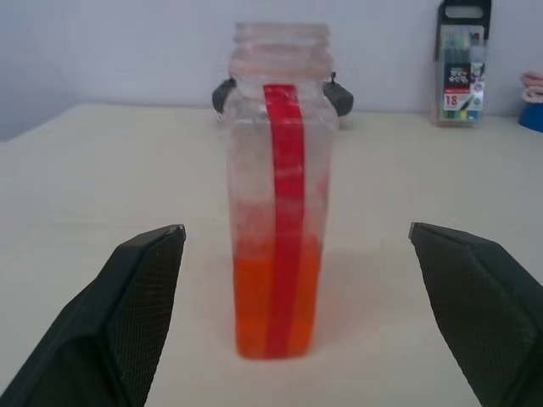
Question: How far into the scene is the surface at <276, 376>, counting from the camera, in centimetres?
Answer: 17 centimetres

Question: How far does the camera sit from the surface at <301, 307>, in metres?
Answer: 0.16 metres

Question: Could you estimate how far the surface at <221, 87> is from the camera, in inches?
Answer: 19 inches

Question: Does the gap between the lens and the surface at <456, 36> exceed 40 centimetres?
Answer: Yes

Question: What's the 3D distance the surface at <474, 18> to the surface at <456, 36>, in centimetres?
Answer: 4 centimetres

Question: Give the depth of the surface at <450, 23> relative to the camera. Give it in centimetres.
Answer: 55 centimetres

